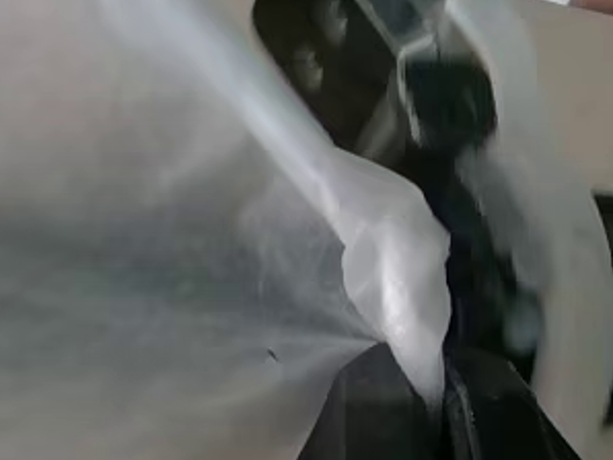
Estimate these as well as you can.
Prompt: So how far away from us is the spot at column 509, row 399 in this picture?
Response: It's roughly 7.0 cm from the lens.

Prompt: Which of these is closer to the viewer: the spot at column 496, row 300 or the spot at column 3, row 294?
Response: It looks like the spot at column 496, row 300 is nearer.

Prompt: What's the depth of the spot at column 599, row 368 in this frame?
Response: Looks like 9.9 cm.

Prompt: Give me the range from the camera to the spot at column 112, row 284.
Response: It's roughly 13.4 cm from the lens.

Prompt: Camera distance of the spot at column 566, row 196?
Response: Looks like 9.9 cm.

Prompt: How far from the spot at column 418, row 70 is the spot at column 3, row 294?
Response: Estimated: 8.2 cm.

Prompt: Estimate how far from the lens the spot at column 418, row 70 is.
Response: 11.1 cm or so.

Prompt: What's the distance between the spot at column 566, row 196 and the spot at column 112, row 284?
Response: Around 7.4 cm, point to point.

